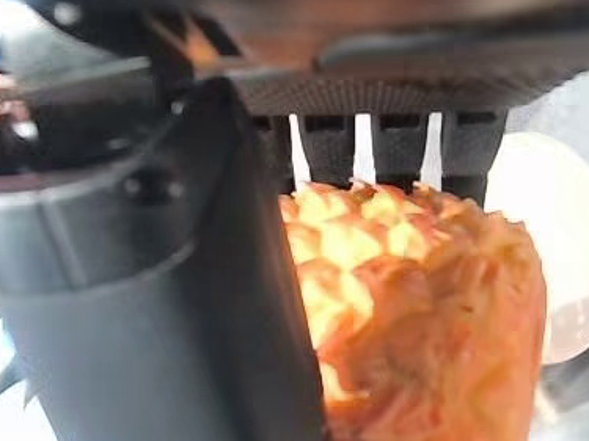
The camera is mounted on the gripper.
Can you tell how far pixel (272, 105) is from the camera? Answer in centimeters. roughly 9.0 centimeters
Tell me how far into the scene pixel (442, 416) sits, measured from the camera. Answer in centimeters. roughly 9.3 centimeters
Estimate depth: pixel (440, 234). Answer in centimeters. roughly 11.2 centimeters
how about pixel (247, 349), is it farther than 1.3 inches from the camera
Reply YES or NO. YES
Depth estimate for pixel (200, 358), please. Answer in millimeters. roughly 58 millimeters
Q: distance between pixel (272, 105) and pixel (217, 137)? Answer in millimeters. roughly 36 millimeters
